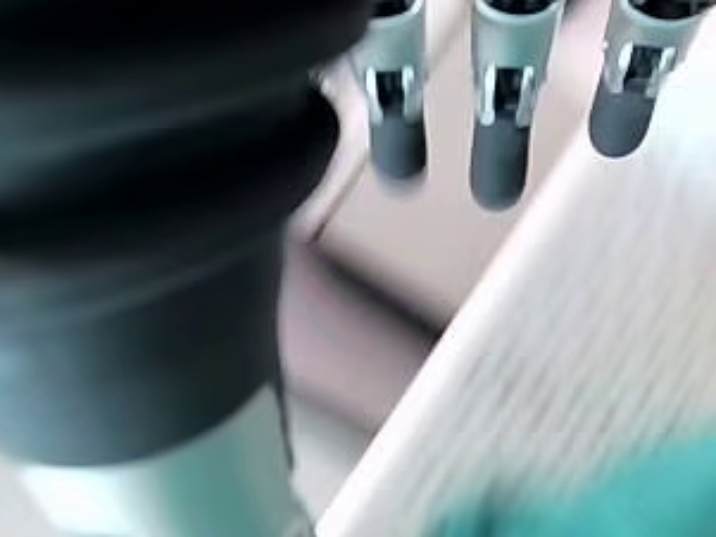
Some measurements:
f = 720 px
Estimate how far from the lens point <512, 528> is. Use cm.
Roughly 23 cm.
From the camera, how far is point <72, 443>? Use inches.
3 in from the camera.
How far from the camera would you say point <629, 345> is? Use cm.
The camera is 25 cm from point <629, 345>.
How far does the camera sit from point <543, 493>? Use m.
Roughly 0.23 m.
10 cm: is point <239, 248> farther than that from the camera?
Nope.
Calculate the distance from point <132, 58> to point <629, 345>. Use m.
Roughly 0.23 m in a straight line.
